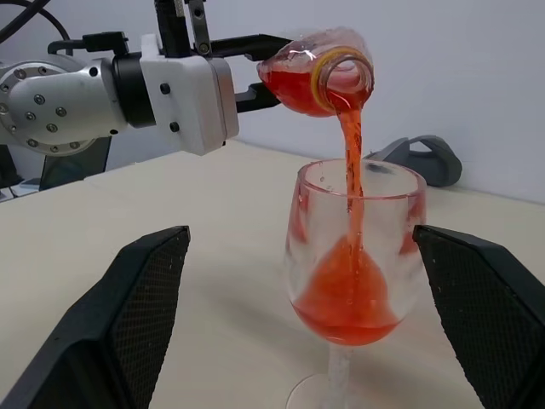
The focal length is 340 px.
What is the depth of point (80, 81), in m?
0.202
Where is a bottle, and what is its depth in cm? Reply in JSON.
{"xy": [320, 76], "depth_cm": 16.2}
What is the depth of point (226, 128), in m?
0.199
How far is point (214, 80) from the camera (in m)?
0.184
